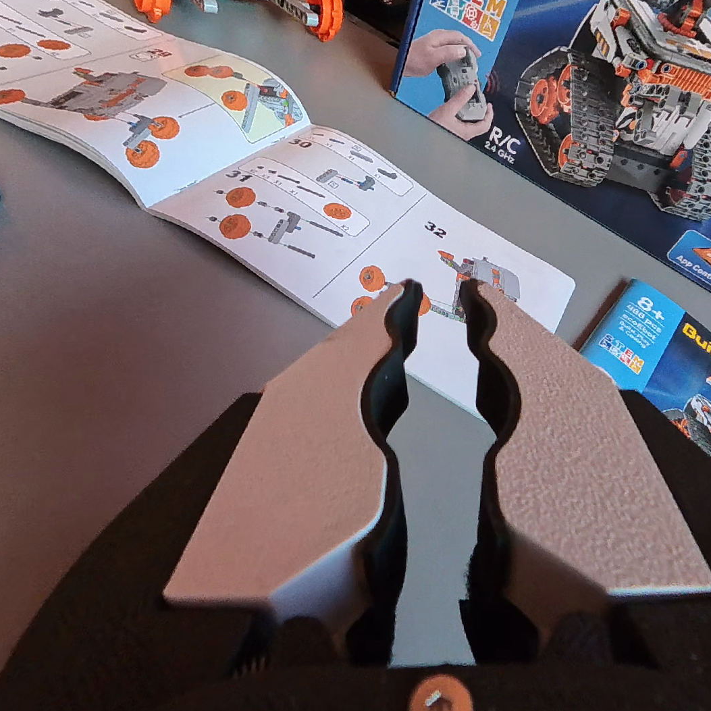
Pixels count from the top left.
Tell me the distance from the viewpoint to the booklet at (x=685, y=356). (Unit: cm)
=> 27.2 cm
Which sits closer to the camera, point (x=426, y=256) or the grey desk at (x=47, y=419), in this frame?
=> the grey desk at (x=47, y=419)
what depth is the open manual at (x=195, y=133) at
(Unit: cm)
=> 27.7 cm
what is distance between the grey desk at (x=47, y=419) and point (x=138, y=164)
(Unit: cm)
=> 12.2 cm
